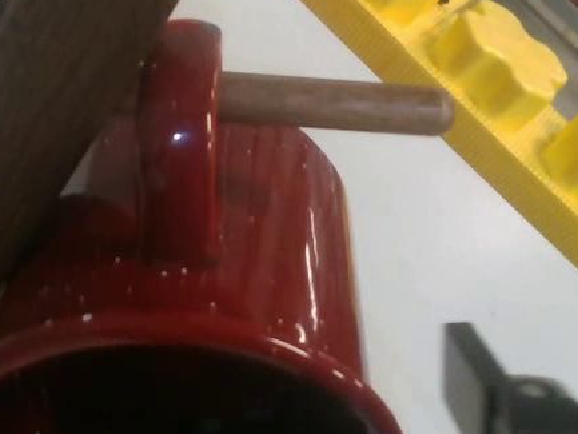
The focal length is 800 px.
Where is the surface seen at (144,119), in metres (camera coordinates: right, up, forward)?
(-0.026, 0.017, 0.142)

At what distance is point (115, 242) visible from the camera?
15.4 cm

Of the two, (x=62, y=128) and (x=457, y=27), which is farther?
(x=457, y=27)

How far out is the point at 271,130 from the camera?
188 millimetres

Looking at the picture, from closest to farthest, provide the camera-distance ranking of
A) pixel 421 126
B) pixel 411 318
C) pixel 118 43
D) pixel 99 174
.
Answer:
1. pixel 118 43
2. pixel 421 126
3. pixel 99 174
4. pixel 411 318

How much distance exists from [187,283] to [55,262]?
0.099 ft

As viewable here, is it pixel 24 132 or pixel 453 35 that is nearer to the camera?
pixel 24 132

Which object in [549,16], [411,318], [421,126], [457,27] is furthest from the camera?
[549,16]

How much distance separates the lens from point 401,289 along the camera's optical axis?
392 millimetres

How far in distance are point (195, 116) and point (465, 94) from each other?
670 mm

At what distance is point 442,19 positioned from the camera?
2.790ft

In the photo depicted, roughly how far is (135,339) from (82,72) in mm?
46

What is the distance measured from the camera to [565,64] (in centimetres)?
235.6

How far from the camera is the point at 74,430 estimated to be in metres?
0.191

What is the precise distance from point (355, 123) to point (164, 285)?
4.6 centimetres

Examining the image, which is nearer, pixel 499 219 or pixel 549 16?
pixel 499 219

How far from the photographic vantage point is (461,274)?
42.7 cm

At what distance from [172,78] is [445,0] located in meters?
0.774

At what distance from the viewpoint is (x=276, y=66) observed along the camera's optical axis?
1.488 ft

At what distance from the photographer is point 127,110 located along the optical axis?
14.4 cm

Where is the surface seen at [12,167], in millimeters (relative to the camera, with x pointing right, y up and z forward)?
(-52, 9, 149)

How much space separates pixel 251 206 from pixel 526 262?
338mm

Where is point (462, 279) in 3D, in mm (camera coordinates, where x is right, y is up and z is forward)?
(90, -33, 425)
